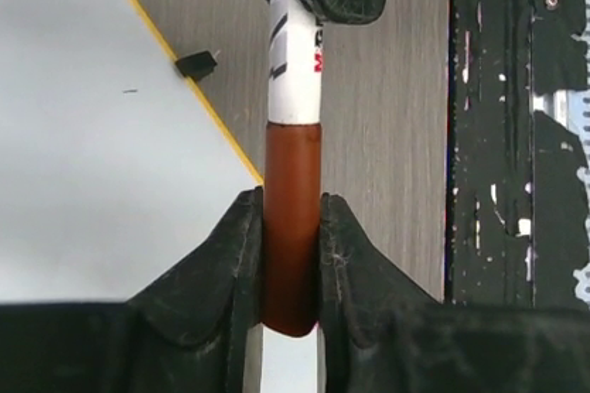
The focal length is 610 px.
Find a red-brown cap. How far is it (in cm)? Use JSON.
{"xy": [293, 195], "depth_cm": 11.5}
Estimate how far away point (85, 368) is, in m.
0.03
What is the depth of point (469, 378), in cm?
3.2
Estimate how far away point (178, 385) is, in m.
0.05
